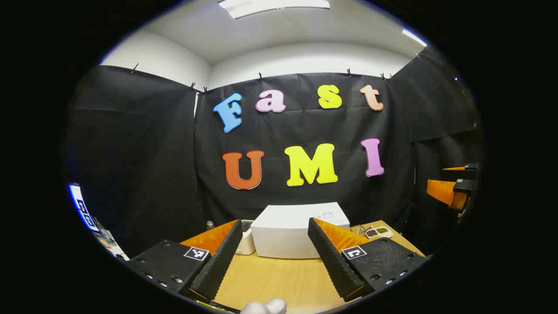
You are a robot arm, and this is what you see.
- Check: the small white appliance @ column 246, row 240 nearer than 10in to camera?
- No
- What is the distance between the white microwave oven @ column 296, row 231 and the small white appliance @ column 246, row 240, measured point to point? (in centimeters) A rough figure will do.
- 24cm
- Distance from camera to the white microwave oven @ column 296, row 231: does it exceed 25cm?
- Yes
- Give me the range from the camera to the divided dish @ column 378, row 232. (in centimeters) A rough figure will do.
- 51cm
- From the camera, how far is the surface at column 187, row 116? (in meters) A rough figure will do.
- 0.87m
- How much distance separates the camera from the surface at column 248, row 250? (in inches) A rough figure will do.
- 20in
